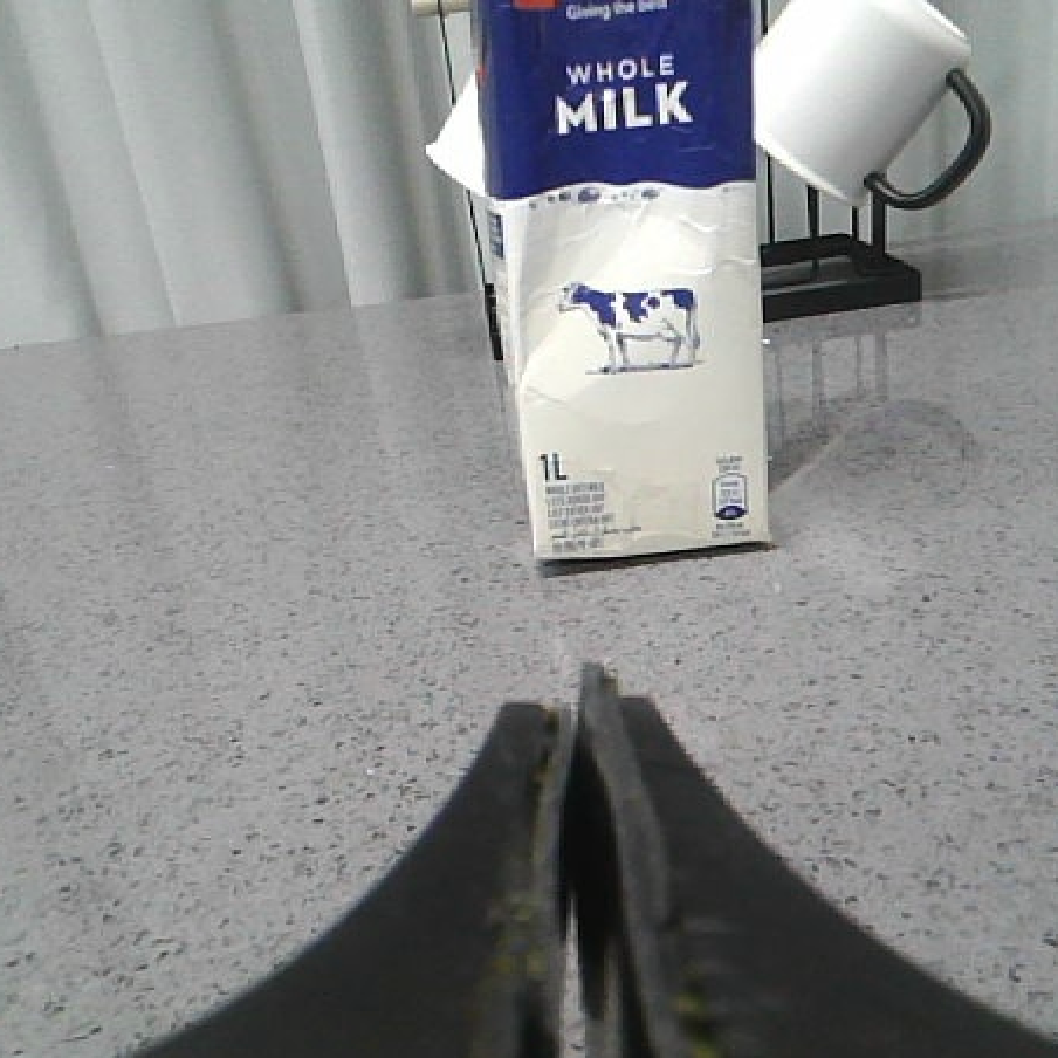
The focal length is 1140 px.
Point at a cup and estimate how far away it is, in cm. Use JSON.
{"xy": [850, 71], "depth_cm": 52.9}
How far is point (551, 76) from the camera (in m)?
0.303
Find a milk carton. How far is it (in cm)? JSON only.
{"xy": [616, 104], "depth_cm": 30.5}
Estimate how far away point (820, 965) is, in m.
0.069
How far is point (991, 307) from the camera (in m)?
0.579
